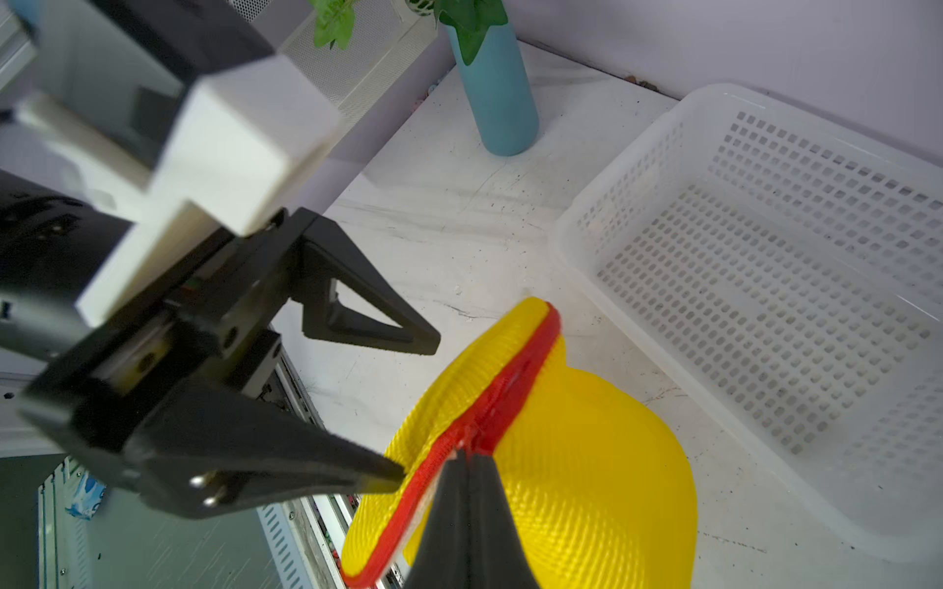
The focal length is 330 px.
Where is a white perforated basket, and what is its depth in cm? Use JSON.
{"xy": [751, 240], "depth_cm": 39.4}
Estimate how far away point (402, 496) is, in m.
0.117
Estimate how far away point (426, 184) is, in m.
0.614
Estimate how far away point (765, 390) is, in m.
0.346
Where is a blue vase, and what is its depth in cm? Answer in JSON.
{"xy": [495, 82], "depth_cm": 44.6}
